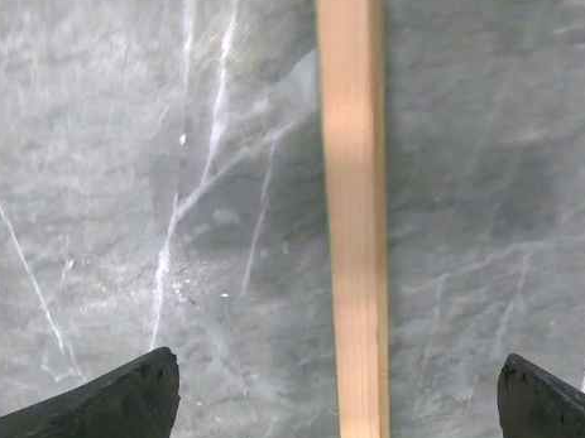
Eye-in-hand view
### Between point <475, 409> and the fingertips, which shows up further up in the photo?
the fingertips

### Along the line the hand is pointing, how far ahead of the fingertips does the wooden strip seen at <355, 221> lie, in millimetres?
49mm

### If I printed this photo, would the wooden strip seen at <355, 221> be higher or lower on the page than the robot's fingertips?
higher

